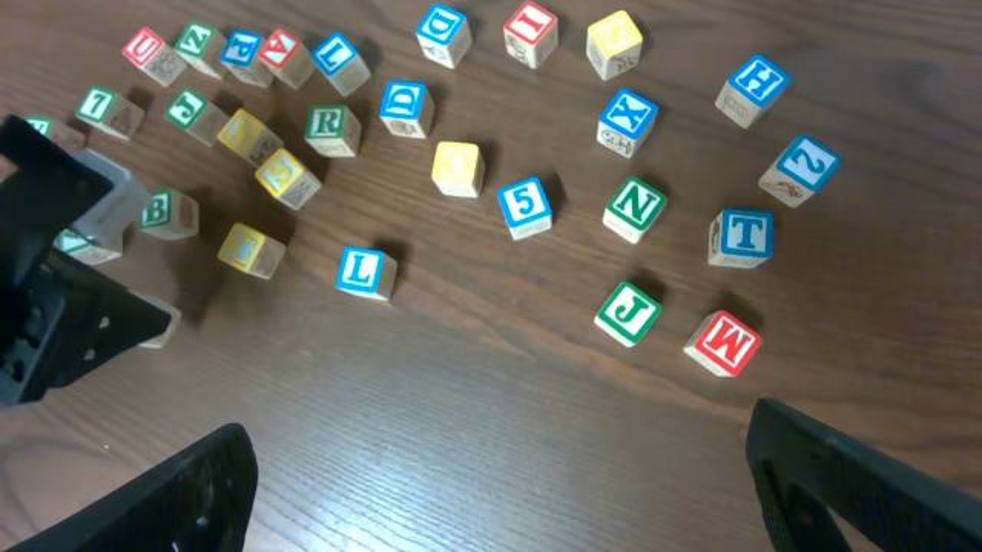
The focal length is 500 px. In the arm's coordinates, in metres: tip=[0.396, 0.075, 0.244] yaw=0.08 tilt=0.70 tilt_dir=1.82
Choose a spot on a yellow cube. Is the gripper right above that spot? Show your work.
Yellow cube: pixel (458, 163)
Spot straight below the gripper: (541, 421)
Gap right in the picture ≈ -0.053 m
Gap up in the picture ≈ 0.177 m
Picture right, in the arm's axes = (cos(yaw), sin(yaw)) = (cos(0.08), sin(0.08)) = (0.997, 0.080)
Picture up, in the arm's axes = (-sin(yaw), cos(yaw)) = (-0.080, 0.997)
Move = gap right * picture right + gap up * picture up = -0.053 * (0.997, 0.080) + 0.177 * (-0.080, 0.997) = (-0.067, 0.172) m
Target = tip + move = (0.396, 0.075) + (-0.067, 0.172) = (0.329, 0.247) m
Distance to move = sqrt((-0.067)^2 + 0.172^2) = 0.185 m
Lined up (within 0.02 m)? 0.185 >= 0.02, so no
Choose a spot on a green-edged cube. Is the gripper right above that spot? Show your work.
Green-edged cube: pixel (629, 313)
Spot straight below the gripper: (541, 421)
Gap right in the picture ≈ 0.059 m
Gap up in the picture ≈ 0.067 m
Picture right, in the arm's axes = (cos(yaw), sin(yaw)) = (cos(0.08), sin(0.08)) = (0.997, 0.080)
Picture up, in the arm's axes = (-sin(yaw), cos(yaw)) = (-0.080, 0.997)
Move = gap right * picture right + gap up * picture up = 0.059 * (0.997, 0.080) + 0.067 * (-0.080, 0.997) = (0.053, 0.072) m
Target = tip + move = (0.396, 0.075) + (0.053, 0.072) = (0.449, 0.147) m
Distance to move = sqrt(0.053^2 + 0.072^2) = 0.089 m
Lined up (within 0.02 m)? 0.089 >= 0.02, so no
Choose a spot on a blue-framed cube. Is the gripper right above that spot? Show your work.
Blue-framed cube: pixel (629, 115)
Spot straight below the gripper: (541, 421)
Gap right in the picture ≈ 0.067 m
Gap up in the picture ≈ 0.203 m
Picture right, in the arm's axes = (cos(yaw), sin(yaw)) = (cos(0.08), sin(0.08)) = (0.997, 0.080)
Picture up, in the arm's axes = (-sin(yaw), cos(yaw)) = (-0.080, 0.997)
Move = gap right * picture right + gap up * picture up = 0.067 * (0.997, 0.080) + 0.203 * (-0.080, 0.997) = (0.051, 0.208) m
Target = tip + move = (0.396, 0.075) + (0.051, 0.208) = (0.447, 0.283) m
Distance to move = sqrt(0.051^2 + 0.208^2) = 0.214 m
Lined up (within 0.02 m)? 0.214 >= 0.02, so no
